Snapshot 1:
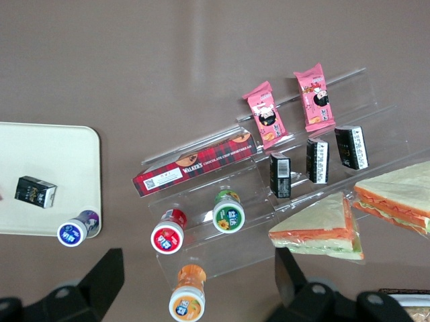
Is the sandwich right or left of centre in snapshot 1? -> right
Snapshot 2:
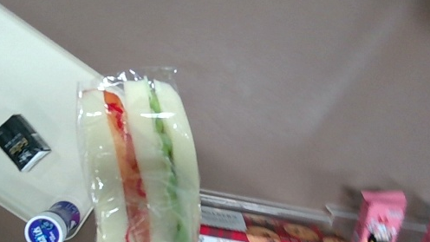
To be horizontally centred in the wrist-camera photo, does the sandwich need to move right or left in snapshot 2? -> right
